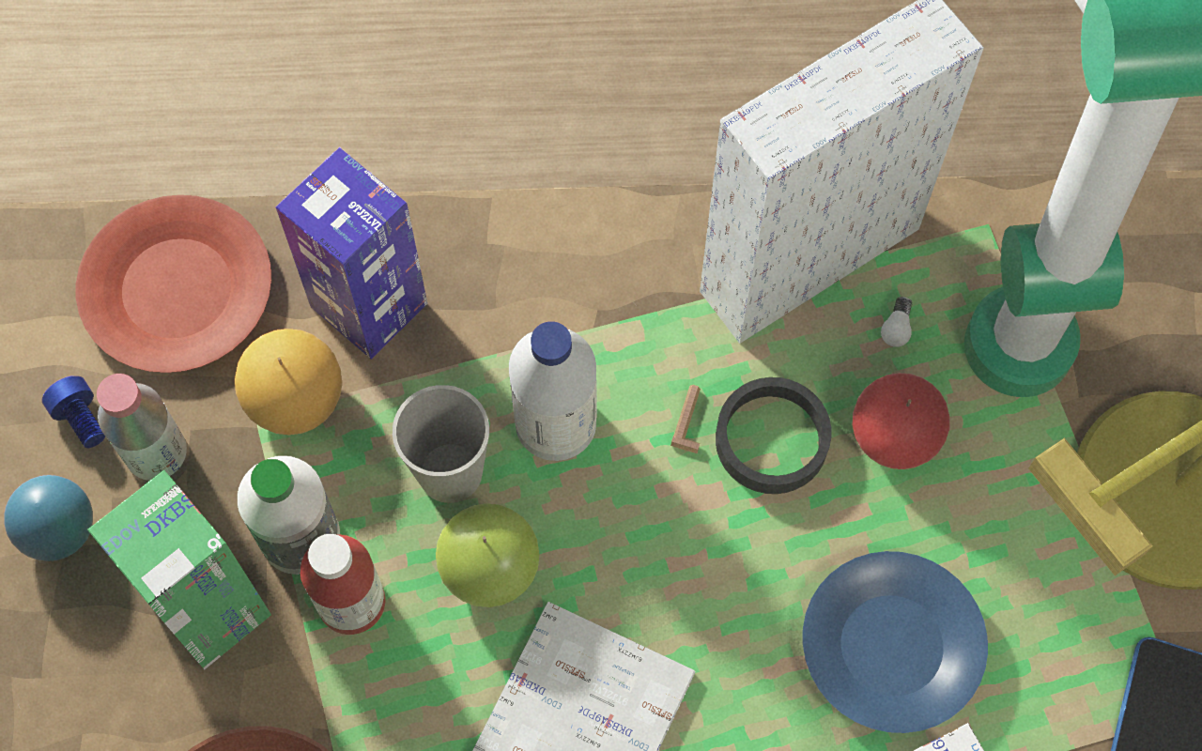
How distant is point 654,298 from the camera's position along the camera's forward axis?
157.9 centimetres

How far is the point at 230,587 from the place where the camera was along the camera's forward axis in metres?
1.37

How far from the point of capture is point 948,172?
235.2 centimetres

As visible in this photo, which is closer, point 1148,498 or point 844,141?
point 844,141

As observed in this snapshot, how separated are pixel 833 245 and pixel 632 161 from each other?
2.911 ft

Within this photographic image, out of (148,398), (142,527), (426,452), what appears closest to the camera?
(142,527)

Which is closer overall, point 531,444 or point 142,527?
point 142,527

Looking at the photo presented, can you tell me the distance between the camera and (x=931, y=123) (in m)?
1.40

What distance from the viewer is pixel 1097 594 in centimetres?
148.4

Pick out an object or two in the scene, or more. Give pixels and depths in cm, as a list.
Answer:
- bottle [343, 584]: 137.5 cm
- box [354, 252]: 139.0 cm

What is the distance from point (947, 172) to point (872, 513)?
0.94 metres

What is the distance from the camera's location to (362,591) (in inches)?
54.71

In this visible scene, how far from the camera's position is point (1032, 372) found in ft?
4.97

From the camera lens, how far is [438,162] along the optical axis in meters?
2.36

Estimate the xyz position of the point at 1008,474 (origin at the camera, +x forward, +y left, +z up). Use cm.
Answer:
(152.1, -32.7, -8.0)

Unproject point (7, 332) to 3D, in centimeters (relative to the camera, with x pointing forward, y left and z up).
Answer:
(156.7, 49.1, 3.5)

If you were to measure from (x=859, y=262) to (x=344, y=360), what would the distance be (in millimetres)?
435

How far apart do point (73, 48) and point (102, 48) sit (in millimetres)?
37
